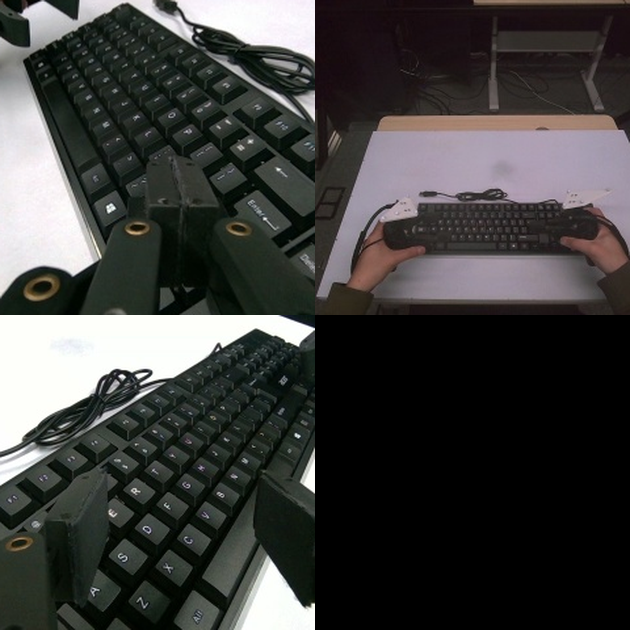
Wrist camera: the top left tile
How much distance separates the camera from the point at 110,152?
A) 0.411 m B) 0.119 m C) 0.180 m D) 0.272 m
C
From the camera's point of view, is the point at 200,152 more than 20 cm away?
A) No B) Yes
A
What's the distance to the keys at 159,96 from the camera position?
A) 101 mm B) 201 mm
B
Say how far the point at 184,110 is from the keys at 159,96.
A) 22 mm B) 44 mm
A
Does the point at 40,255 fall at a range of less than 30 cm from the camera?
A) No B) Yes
B
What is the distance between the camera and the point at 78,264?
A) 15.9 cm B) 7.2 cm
A
